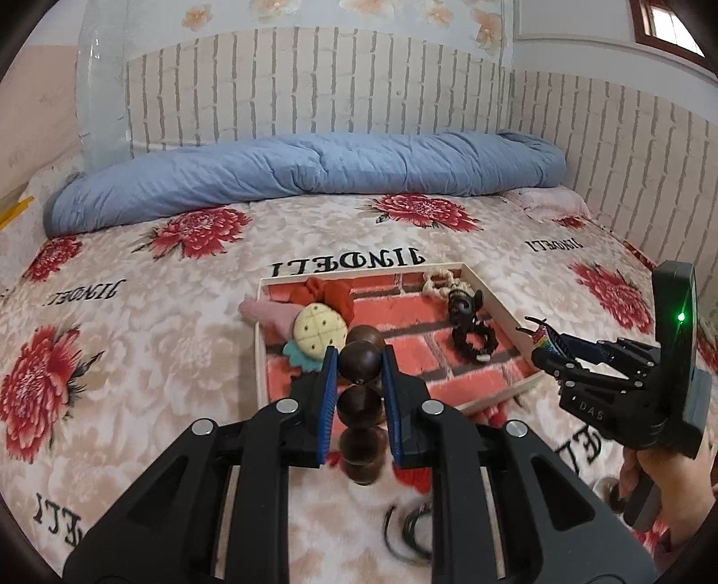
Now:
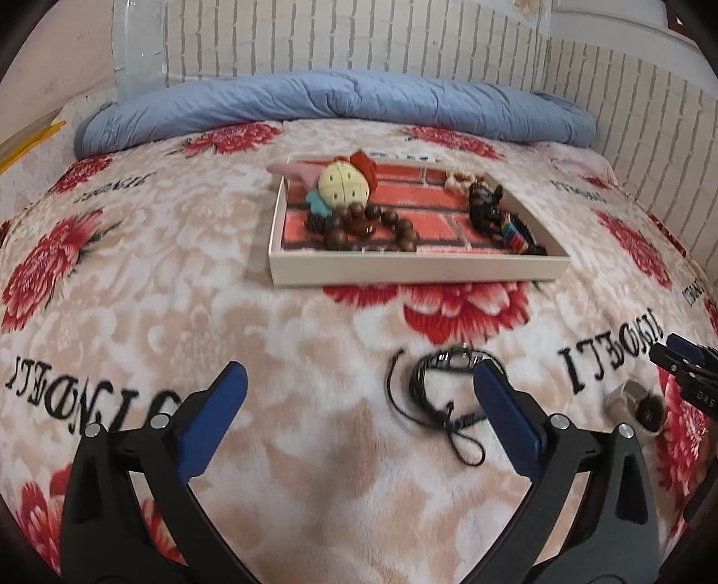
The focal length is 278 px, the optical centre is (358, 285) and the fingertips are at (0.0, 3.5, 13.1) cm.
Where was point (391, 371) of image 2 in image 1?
[386, 525]
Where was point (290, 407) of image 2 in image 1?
[310, 559]
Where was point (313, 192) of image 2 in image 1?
[290, 342]
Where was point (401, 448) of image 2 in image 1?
[401, 578]
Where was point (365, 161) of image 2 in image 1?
[340, 292]
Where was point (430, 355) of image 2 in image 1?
[418, 506]
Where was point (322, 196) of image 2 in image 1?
[300, 347]
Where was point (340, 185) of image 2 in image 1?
[316, 335]
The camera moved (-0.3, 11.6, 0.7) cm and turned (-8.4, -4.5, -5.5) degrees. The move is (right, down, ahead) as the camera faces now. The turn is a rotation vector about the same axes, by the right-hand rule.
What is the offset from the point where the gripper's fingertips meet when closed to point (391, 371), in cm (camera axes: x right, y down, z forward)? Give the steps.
Match in image 1: (386, 525)
Lens distortion: too large to triangulate
Depth by eye ~ 18.5 cm
Right of the camera ~ 2.3 cm
Down from the camera ~ 5.9 cm
Offset = (right, down, depth) - fingertips = (2.3, 5.9, 18.5) - (0.0, 3.5, 13.1) = (2.3, 2.4, 5.4) cm
Between the fingers? no
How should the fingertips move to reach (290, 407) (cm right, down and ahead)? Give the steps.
Match in image 1: (310, 559)
Lens distortion: too large to triangulate
Depth by eye ~ 16.2 cm
Right of the camera ~ -4.4 cm
Down from the camera ~ 7.8 cm
Offset = (right, down, depth) - fingertips = (-4.4, 7.8, 16.2) - (0.0, 3.5, 13.1) = (-4.4, 4.3, 3.1) cm
Between the fingers? no
